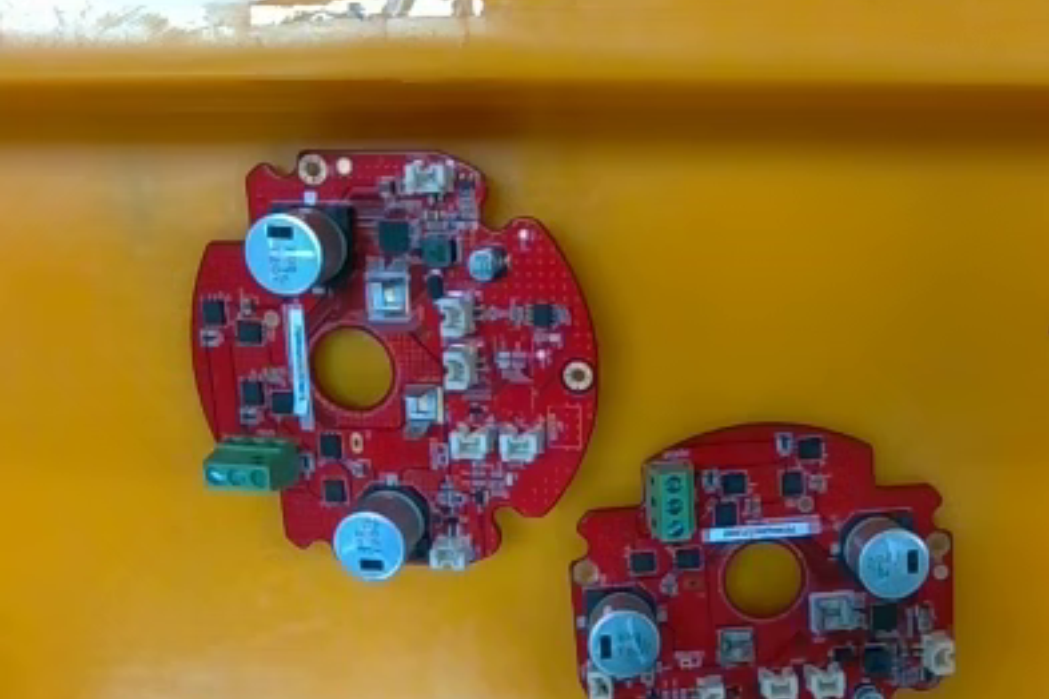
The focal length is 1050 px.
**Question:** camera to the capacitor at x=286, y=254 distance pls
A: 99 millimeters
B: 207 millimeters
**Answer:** B

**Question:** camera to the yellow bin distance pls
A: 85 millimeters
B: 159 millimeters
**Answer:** B

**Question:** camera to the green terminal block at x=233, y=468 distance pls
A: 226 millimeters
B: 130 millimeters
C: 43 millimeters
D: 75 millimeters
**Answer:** A

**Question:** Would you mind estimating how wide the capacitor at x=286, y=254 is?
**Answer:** 19 millimeters

